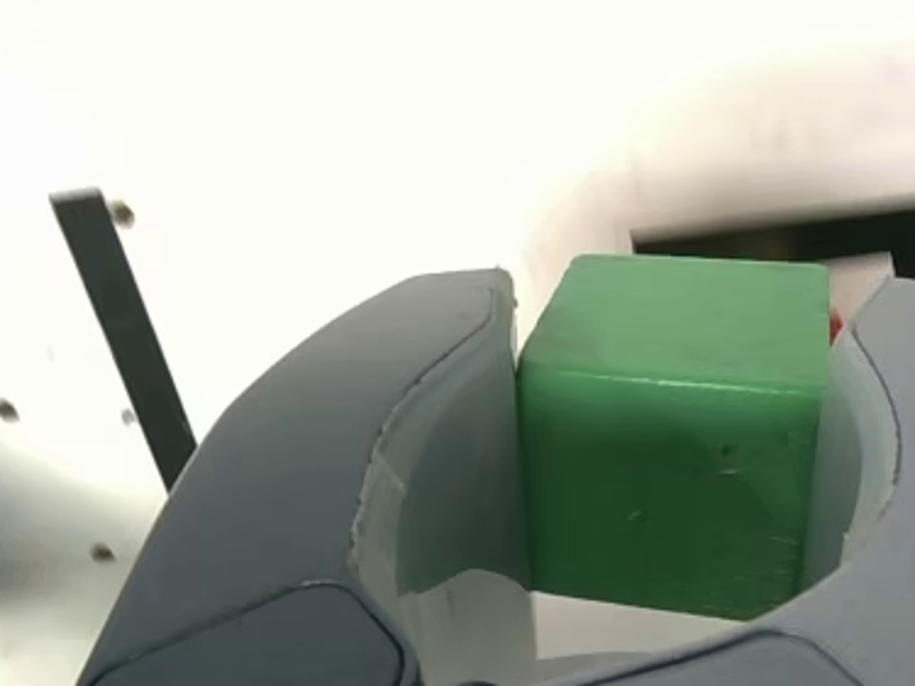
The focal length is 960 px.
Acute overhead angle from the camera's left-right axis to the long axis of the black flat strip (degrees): 77
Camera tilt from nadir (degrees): 27
